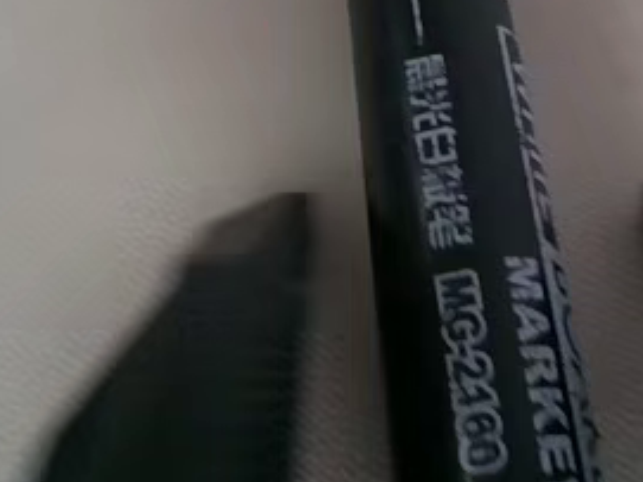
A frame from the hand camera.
the point at [143, 15] to the point at [501, 236] depth separation = 3.9 cm
the point at [207, 60] to the black barrel at [444, 262] depth separation = 3.5 cm
the point at [98, 286] to the point at [430, 124] depth separation = 2.1 cm
the point at [399, 205] depth value = 8.5 cm
the point at [297, 233] distance to camera = 9.3 cm
the black barrel at [444, 262] / the point at [430, 124] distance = 1.4 cm
